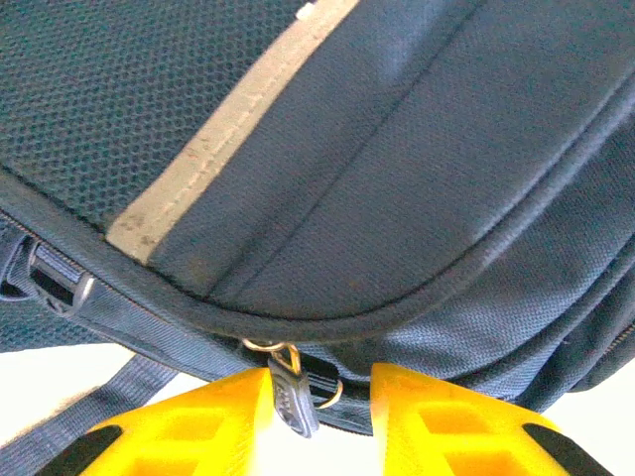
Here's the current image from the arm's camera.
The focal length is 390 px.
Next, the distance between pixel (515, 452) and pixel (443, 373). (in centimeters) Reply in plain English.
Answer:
The vector from pixel (515, 452) to pixel (443, 373) has a length of 4 centimeters.
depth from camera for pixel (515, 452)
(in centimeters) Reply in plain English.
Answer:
In camera coordinates, pixel (515, 452) has a depth of 6 centimeters.
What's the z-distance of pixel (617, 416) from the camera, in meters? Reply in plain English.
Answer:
Seen from the camera, pixel (617, 416) lies at a depth of 0.22 meters.
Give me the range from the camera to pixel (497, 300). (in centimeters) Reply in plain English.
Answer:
Measured from the camera, pixel (497, 300) is 9 centimeters away.
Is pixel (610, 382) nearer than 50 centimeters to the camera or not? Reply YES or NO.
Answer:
YES.
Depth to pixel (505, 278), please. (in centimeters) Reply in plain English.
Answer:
Pixel (505, 278) sits 9 centimeters from the camera.
